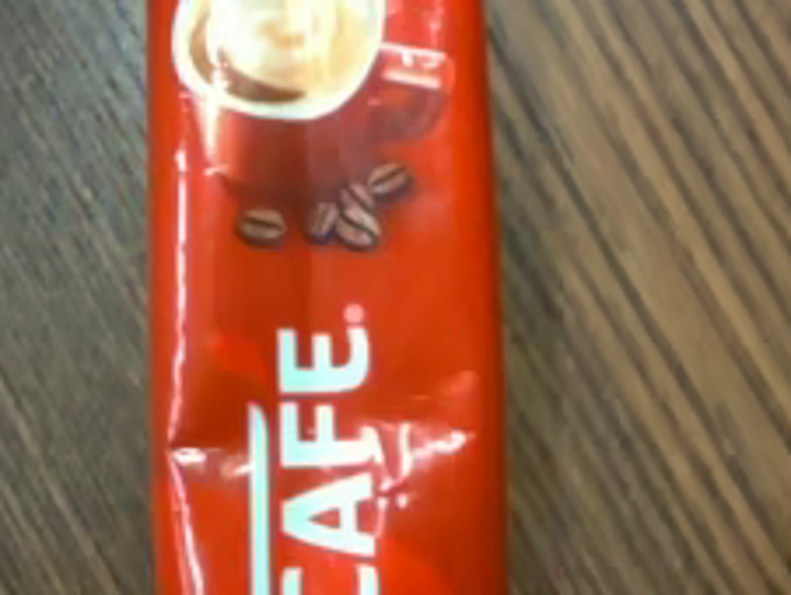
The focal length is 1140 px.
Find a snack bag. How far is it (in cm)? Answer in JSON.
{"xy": [327, 323], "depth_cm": 9.4}
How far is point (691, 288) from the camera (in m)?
0.11
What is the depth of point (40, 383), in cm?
10.3
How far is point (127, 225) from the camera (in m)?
0.10
